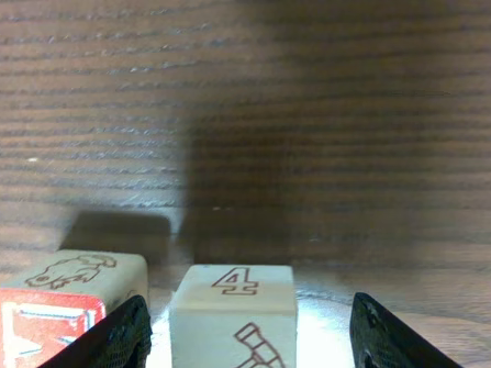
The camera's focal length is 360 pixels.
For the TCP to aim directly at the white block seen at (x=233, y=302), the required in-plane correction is 2 millimeters to the left and 14 millimeters up.
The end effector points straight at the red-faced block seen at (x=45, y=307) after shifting 46 millimeters to the left and 13 millimeters up.
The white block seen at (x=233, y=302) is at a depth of 83 millimeters.
